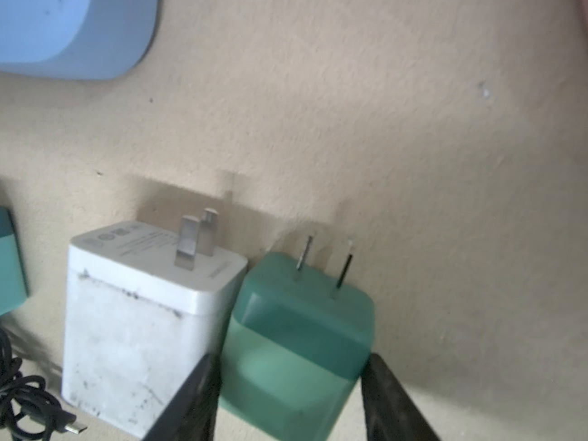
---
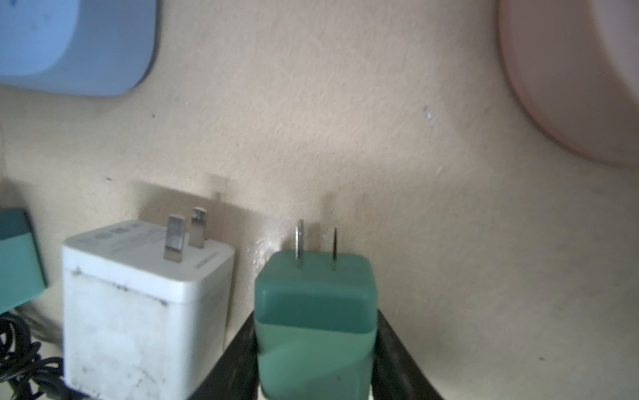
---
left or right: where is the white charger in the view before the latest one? Left
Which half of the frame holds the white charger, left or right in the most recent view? Left
